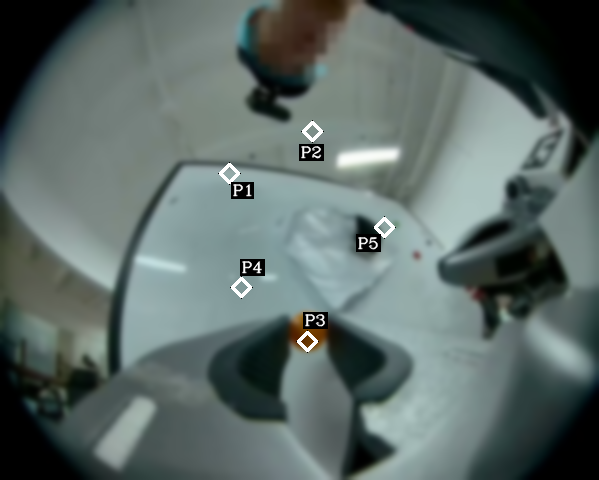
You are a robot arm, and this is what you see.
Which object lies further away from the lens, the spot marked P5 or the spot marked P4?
the spot marked P5

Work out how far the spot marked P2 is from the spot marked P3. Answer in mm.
2729 millimetres

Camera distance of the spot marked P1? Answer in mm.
349 millimetres

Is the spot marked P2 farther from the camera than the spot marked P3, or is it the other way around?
the spot marked P2

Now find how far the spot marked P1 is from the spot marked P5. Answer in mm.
518 millimetres

